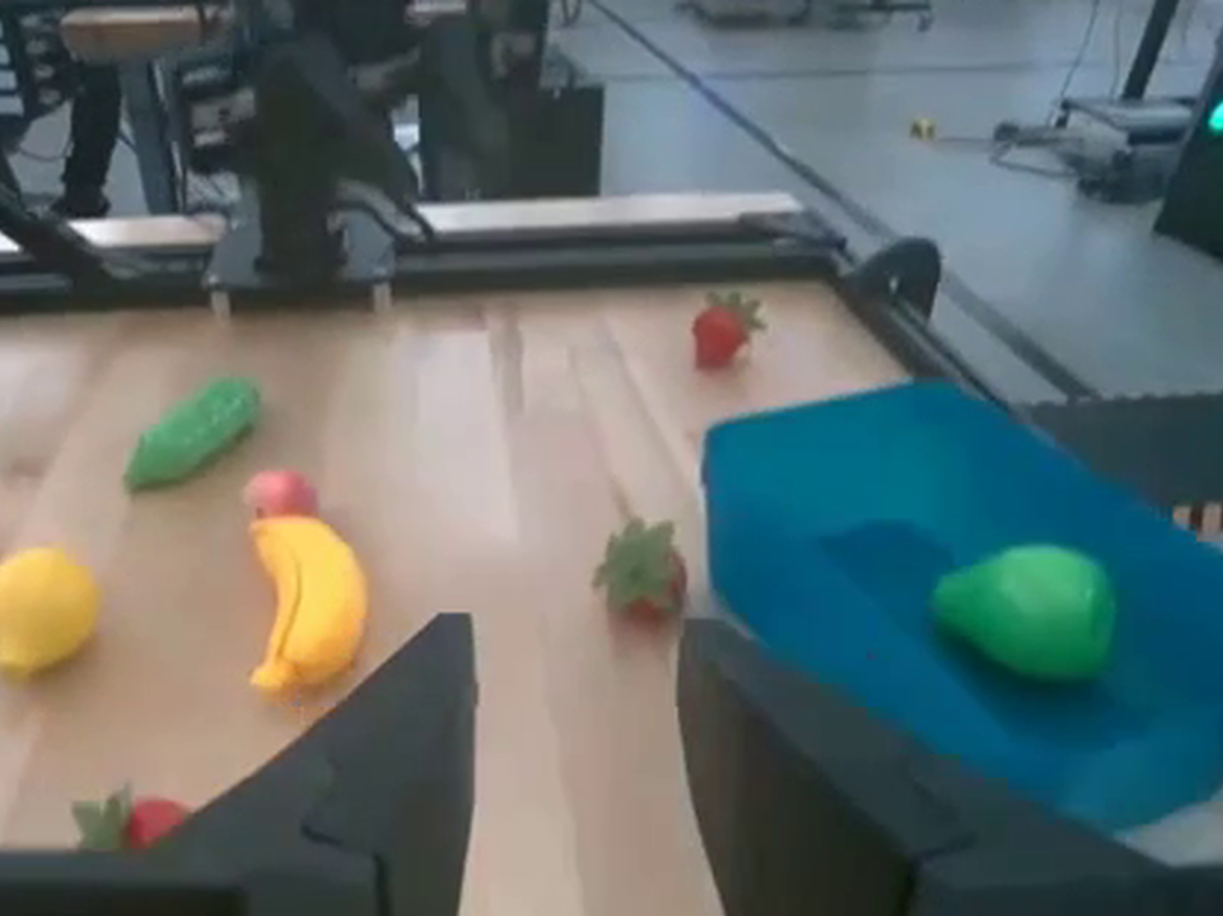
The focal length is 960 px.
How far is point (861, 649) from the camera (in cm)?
31.1
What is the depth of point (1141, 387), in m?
2.25
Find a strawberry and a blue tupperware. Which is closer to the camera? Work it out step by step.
Strawberry: at (643, 564), depth ≈ 38.4 cm
Blue tupperware: at (873, 487), depth ≈ 43.1 cm
Depths: 38.4 < 43.1
Closer: strawberry
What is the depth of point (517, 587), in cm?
41.4
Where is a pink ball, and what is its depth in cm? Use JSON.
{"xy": [275, 496], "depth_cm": 42.9}
